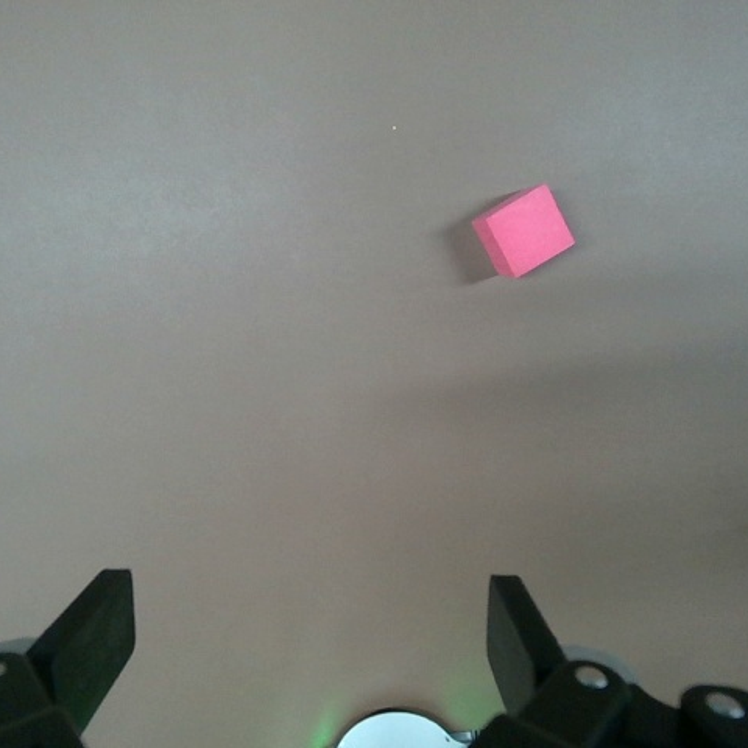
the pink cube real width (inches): 3
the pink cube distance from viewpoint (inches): 21
